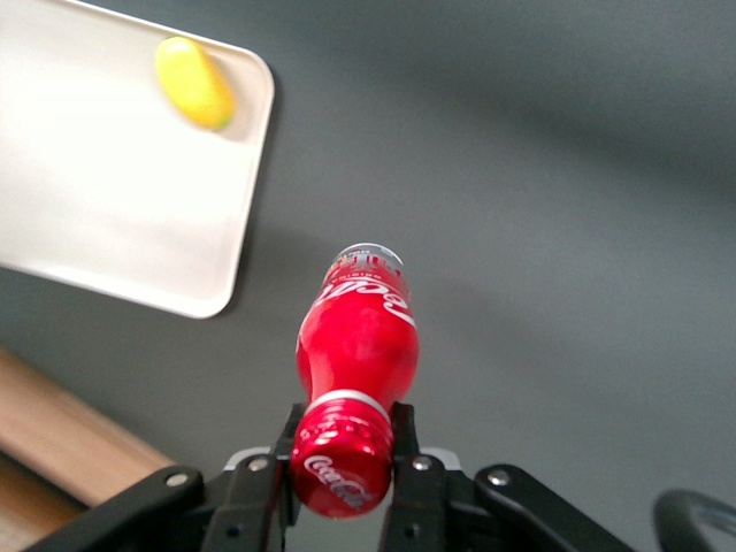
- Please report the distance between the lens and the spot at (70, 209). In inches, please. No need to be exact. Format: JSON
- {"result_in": 18}
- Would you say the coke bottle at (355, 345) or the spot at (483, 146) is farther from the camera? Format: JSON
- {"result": "spot at (483, 146)"}
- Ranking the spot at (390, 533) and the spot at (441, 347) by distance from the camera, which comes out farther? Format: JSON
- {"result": "spot at (441, 347)"}
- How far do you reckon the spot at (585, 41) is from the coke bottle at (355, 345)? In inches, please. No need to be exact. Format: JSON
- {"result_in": 16}
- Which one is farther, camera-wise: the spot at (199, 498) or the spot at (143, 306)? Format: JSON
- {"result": "spot at (143, 306)"}
